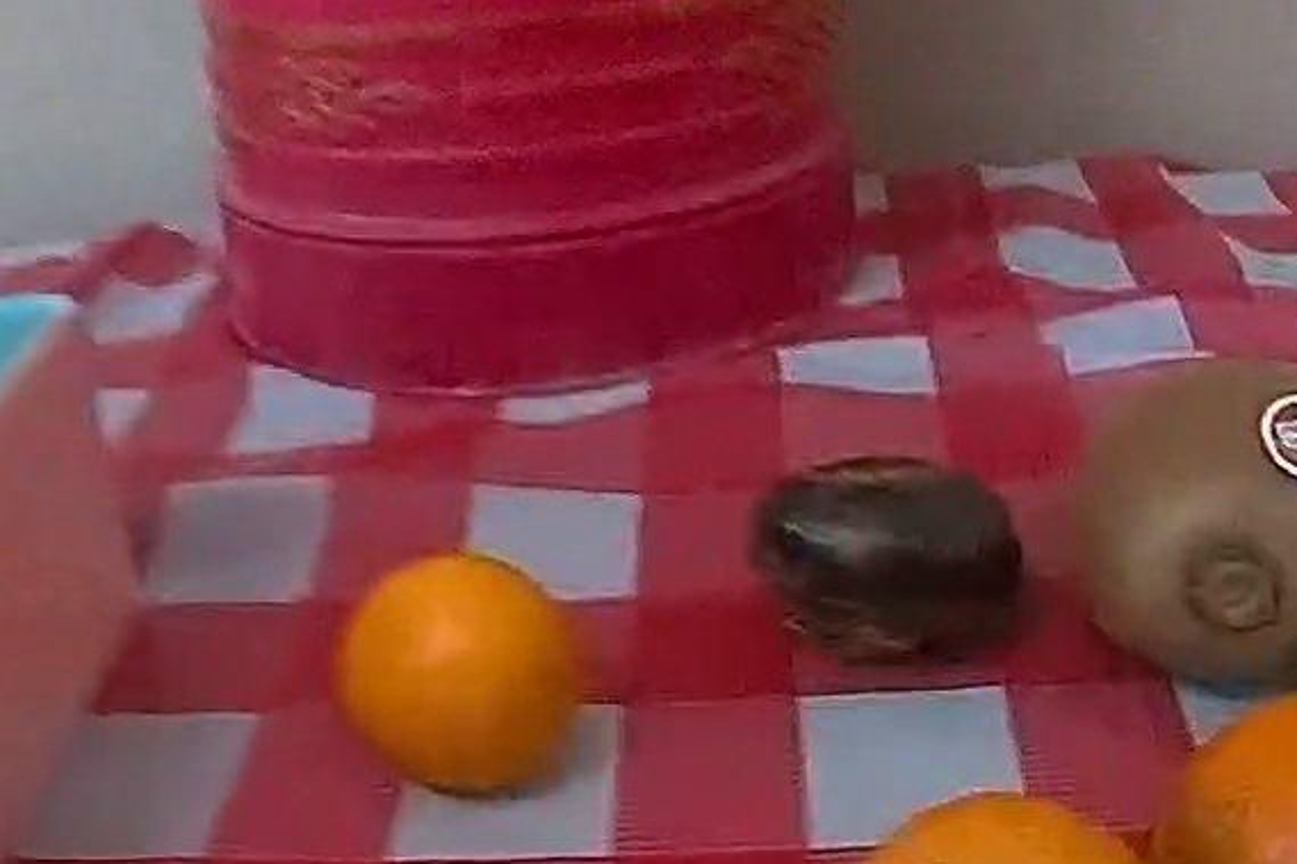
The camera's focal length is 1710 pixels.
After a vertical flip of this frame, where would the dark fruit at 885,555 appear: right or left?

Right

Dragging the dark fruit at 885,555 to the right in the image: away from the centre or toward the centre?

Away from the centre

